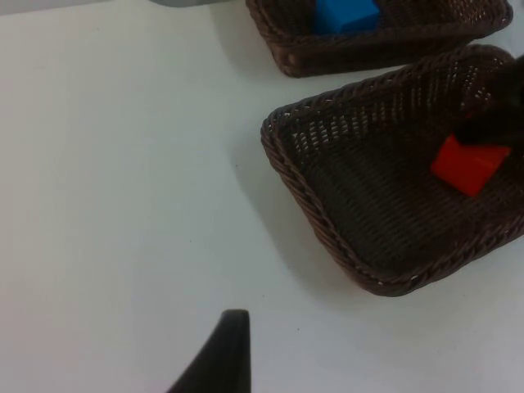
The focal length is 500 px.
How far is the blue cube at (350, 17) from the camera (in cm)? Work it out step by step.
True span ≈ 6.7 cm
Edges: (315, 17), (378, 17)
Span in pixels = 378 − 315 = 63 px
Depth = focal length × true span ÷ span in pixels = 500 × 6.7 ÷ 63 = 53.2 cm
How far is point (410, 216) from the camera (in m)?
0.46
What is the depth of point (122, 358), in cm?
37.9
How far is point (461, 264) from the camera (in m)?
0.39
